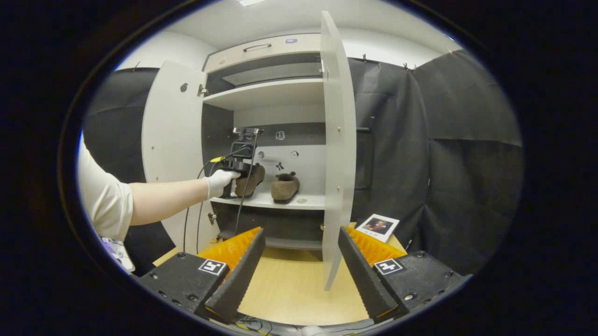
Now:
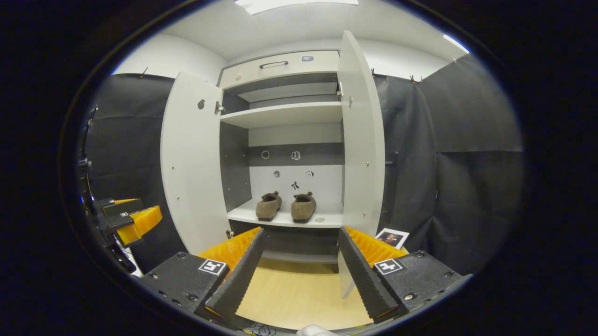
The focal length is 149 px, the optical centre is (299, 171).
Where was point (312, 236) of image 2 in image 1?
[294, 219]
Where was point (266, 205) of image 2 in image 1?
[243, 182]
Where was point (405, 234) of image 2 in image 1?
[395, 221]
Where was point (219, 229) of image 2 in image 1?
[201, 212]
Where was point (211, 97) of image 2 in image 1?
[194, 80]
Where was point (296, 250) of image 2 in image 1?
[279, 234]
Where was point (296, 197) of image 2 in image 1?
[278, 176]
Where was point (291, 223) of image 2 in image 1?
[272, 204]
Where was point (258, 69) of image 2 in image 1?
[241, 52]
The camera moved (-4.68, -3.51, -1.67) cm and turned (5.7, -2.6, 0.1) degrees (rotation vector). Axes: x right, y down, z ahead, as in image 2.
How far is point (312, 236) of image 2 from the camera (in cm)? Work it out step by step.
Match in image 1: (294, 219)
Lens distortion: too large to triangulate
Estimated depth ≈ 68.2 cm
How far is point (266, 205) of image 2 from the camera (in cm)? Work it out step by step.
Match in image 1: (243, 182)
Lens distortion: too large to triangulate
Estimated depth ≈ 52.1 cm
